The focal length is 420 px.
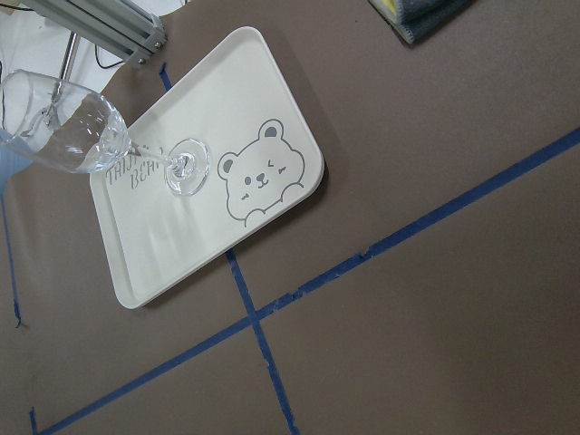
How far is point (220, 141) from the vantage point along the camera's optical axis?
47.2 centimetres

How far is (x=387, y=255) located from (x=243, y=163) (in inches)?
7.31

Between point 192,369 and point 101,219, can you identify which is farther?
point 101,219

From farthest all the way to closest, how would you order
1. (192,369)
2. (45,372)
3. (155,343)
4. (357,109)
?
(45,372)
(155,343)
(192,369)
(357,109)

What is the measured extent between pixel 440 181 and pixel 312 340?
0.587ft

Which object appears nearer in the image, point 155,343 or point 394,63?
point 394,63

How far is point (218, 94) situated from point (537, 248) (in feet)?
1.175

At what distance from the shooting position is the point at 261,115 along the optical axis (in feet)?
1.468

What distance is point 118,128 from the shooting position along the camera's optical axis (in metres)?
0.378

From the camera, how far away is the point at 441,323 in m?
0.327

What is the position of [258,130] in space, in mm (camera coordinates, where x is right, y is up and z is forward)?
(-35, 91, 447)

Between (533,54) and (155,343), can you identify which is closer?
(533,54)

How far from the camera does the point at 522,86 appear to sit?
0.323 metres

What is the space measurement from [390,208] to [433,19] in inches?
6.55

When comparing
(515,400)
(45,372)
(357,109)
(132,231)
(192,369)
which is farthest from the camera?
(45,372)

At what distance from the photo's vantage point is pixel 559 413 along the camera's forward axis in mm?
280

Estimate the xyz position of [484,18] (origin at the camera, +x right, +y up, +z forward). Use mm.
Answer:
(160, 164, 346)

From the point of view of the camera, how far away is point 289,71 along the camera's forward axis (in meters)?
0.440

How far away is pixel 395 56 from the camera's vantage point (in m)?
0.381

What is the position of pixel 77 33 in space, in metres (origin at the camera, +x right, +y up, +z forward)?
(-0.250, 0.214, 0.488)

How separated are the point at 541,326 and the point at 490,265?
0.052m

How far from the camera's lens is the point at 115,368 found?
0.508m

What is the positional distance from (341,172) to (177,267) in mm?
220
